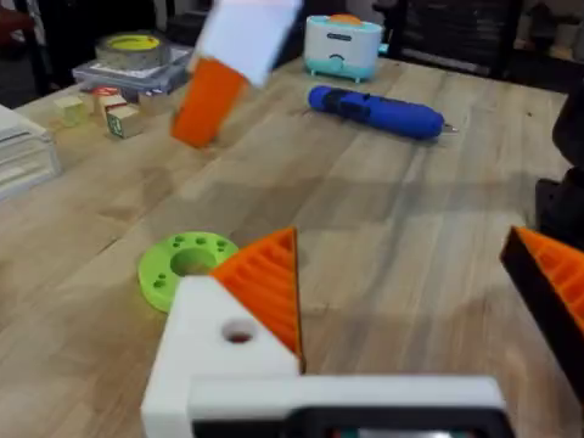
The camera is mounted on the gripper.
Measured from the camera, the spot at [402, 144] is 62.7 centimetres away.
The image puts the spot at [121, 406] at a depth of 29.3 centimetres.
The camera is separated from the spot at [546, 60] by 177.7 centimetres.
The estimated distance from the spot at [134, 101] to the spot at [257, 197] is 29.9 centimetres.
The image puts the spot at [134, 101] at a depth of 66.5 centimetres.
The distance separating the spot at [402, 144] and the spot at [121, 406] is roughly 48.7 centimetres.
